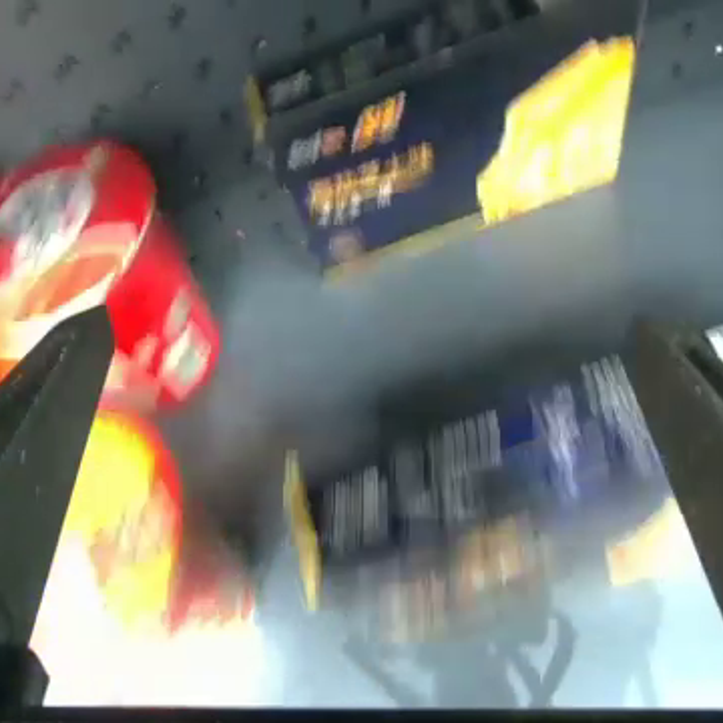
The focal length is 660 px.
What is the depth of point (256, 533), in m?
0.301
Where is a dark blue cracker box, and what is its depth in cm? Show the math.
Pixel: (438, 123)
Edges: (278, 175), (634, 55)
Size in pixels = √((634 − 278)² + (175 − 55)²) = 376 px
Real size ≈ 16.1 cm
Distance from the camera = focal length × real size / size in pixels = 660 × 16.1 / 376 = 28.3 cm
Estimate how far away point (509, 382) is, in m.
0.304
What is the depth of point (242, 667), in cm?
27.4
